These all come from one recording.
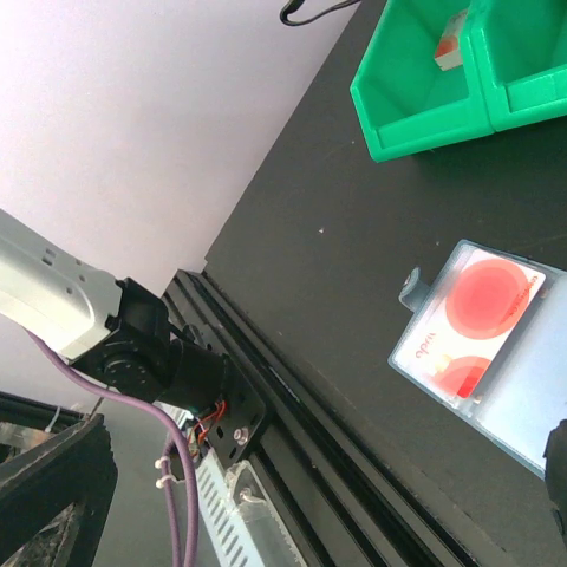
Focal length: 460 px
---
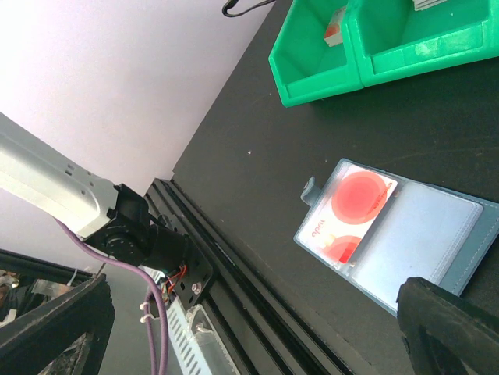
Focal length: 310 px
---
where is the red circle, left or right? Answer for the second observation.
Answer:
Right.
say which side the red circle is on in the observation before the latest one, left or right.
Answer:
Right.
